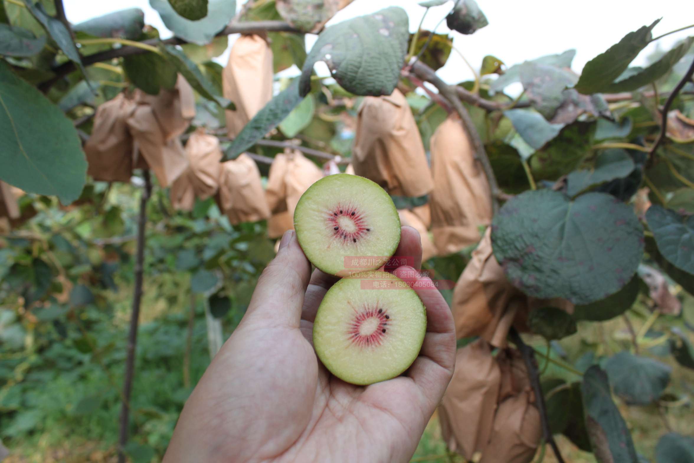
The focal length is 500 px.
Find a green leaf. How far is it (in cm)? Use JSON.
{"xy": [568, 245], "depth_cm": 40.6}
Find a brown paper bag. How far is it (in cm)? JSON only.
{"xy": [456, 189], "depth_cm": 50.9}
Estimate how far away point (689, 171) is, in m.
0.52
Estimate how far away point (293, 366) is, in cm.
34.3
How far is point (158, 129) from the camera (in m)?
0.57
